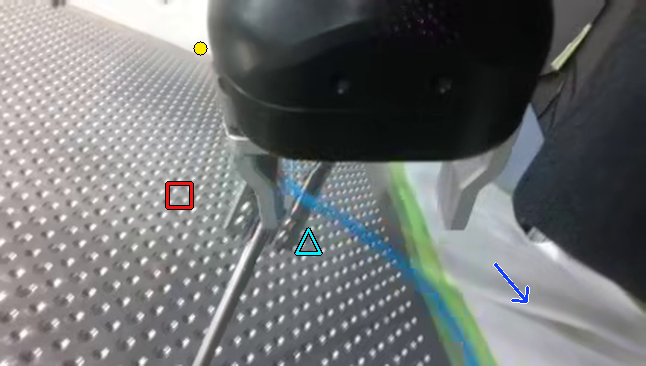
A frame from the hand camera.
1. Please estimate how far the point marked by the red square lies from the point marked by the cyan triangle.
about 4.8 in
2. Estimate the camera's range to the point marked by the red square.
about 15.7 in
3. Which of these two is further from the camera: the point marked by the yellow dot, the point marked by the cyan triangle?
the point marked by the yellow dot
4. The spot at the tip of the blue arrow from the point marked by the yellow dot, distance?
about 27.3 in
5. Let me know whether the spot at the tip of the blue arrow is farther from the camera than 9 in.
yep
